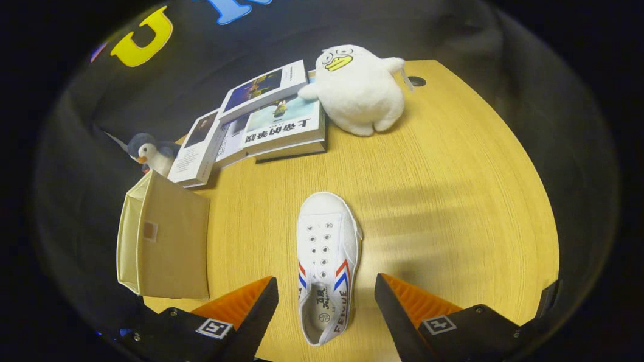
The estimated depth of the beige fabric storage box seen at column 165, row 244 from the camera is 26.7 centimetres.
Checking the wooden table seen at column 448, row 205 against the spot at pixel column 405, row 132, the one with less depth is the wooden table seen at column 448, row 205.
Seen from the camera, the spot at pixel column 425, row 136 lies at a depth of 32.8 centimetres.
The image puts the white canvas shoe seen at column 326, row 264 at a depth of 22.4 centimetres.
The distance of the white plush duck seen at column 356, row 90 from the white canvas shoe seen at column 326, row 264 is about 29.2 centimetres.
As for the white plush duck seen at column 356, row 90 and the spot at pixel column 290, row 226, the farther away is the spot at pixel column 290, row 226.
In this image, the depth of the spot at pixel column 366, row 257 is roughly 26.4 centimetres.
